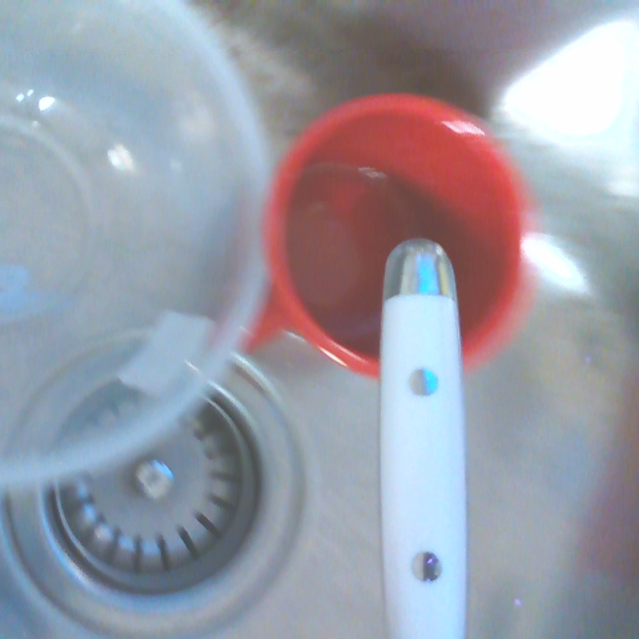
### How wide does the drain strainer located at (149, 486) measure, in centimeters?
Close to 5.2 cm.

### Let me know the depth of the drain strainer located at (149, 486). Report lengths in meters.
The depth is 0.319 m.

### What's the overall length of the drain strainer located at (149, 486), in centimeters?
It's about 7.7 cm long.

